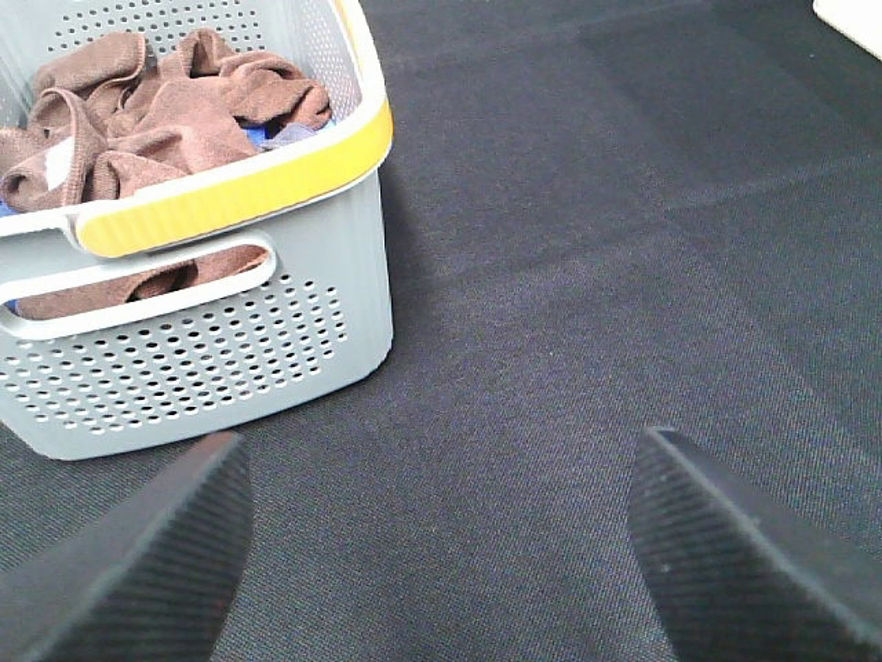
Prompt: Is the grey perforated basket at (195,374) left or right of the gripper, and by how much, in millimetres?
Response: Roughly 125 millimetres to the left.

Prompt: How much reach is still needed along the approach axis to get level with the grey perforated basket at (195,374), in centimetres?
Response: About 22.3 centimetres, forward only.

